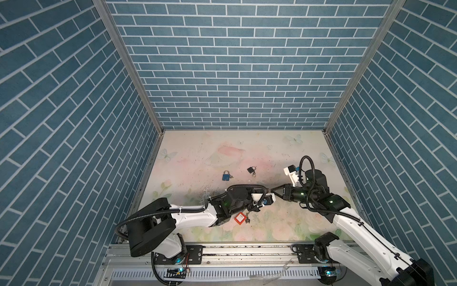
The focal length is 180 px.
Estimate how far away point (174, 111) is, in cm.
115.4
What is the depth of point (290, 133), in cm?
122.9
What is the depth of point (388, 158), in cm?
77.3
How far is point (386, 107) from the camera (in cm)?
78.2
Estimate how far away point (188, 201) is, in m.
0.909
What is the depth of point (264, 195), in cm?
61.7
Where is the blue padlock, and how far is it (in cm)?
(226, 176), 99.2 cm
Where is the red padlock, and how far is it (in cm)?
(240, 218), 83.9 cm
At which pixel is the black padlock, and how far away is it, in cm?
(250, 170), 102.3 cm
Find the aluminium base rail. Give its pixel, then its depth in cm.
(287, 264), 73.1 cm
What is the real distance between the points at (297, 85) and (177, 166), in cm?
85.0
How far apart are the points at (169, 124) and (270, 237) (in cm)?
95.4
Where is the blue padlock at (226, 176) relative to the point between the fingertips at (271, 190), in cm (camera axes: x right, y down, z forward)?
-21.3, -2.0, 22.8
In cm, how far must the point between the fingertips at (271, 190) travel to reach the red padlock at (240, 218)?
21.6
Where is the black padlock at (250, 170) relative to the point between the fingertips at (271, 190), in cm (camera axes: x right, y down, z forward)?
-6.9, -5.3, 25.9
